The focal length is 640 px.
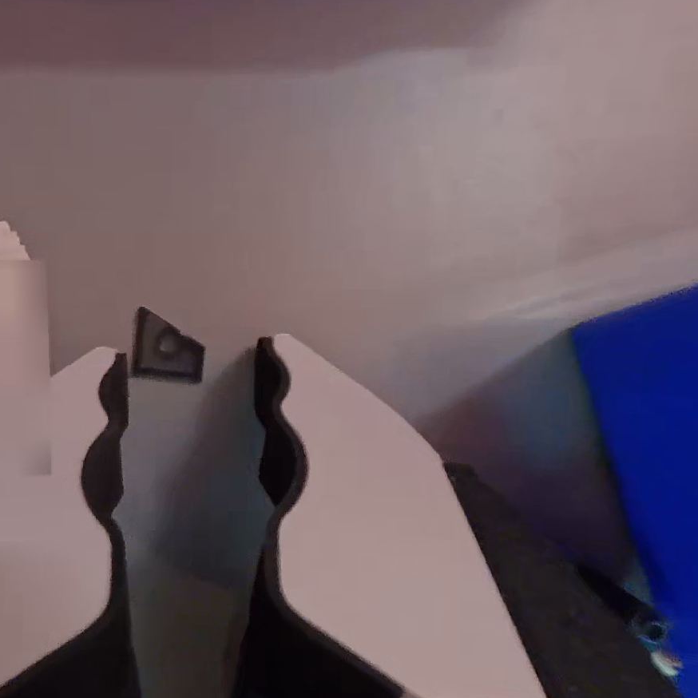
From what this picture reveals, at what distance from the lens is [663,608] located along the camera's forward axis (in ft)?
0.50

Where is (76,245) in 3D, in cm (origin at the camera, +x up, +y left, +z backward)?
(2.4, 6.4, -13.8)

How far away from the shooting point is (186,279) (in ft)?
0.47

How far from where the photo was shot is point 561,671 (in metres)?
0.07

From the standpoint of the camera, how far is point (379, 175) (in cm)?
15.3

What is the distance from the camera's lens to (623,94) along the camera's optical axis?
0.538 feet

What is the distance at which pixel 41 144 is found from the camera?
0.14 meters

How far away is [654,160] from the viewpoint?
0.541 feet

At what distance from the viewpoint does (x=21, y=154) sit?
136 millimetres

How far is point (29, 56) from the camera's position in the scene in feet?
0.45
